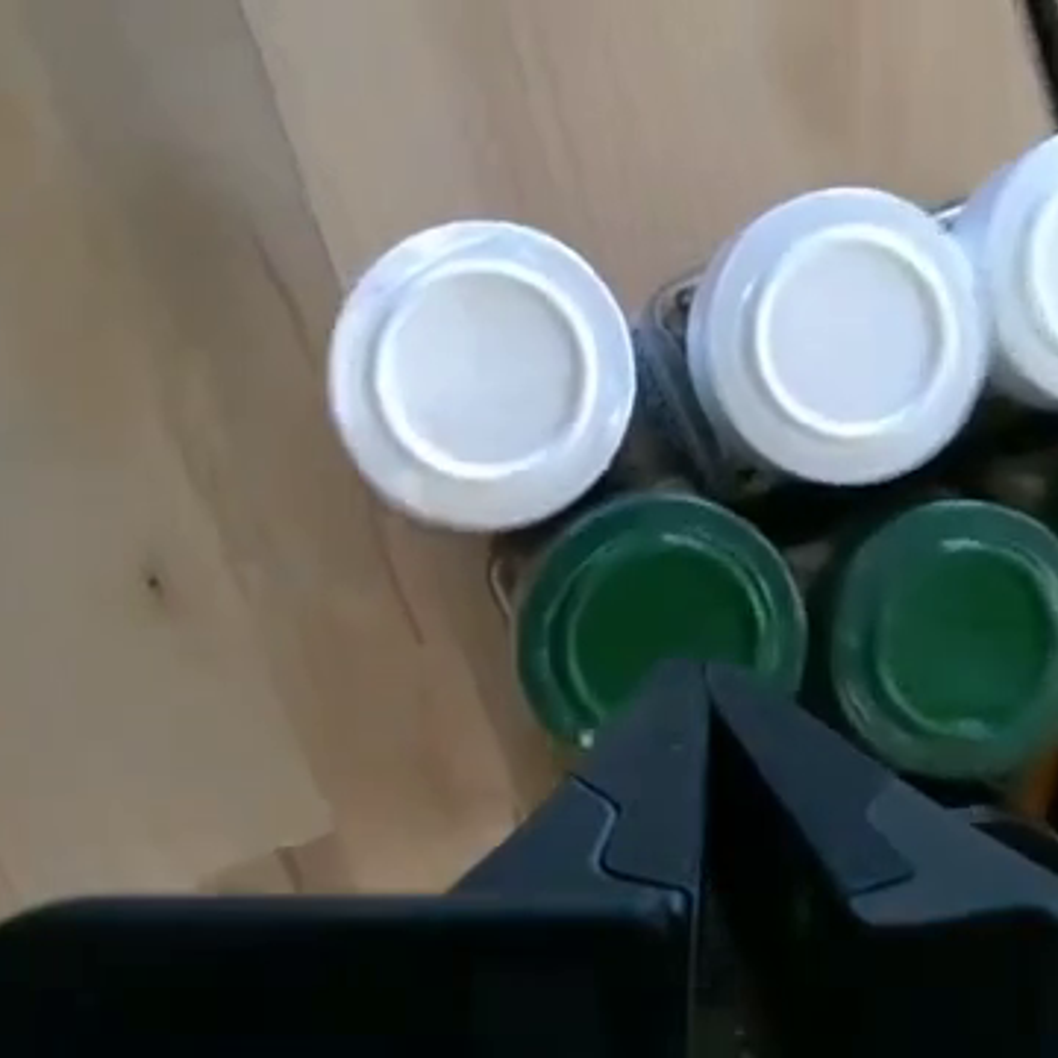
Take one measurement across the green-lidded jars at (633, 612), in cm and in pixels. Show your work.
Real span ≈ 4.2 cm
Edges: (517, 645), (789, 570)
Apparent span = √((789 - 517)² + (645 - 570)²) = 282 px
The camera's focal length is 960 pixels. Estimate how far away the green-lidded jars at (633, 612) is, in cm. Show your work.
Distance from the camera = focal length · real span / apparent span = 960 · 4.2 / 282 = 14.3 cm
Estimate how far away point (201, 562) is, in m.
0.279
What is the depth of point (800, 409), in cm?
14.3
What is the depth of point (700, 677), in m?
0.099
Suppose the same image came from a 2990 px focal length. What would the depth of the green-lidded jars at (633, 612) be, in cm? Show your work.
Distance from the camera = focal length · real span / apparent span = 2990 · 4.2 / 282 = 44.5 cm
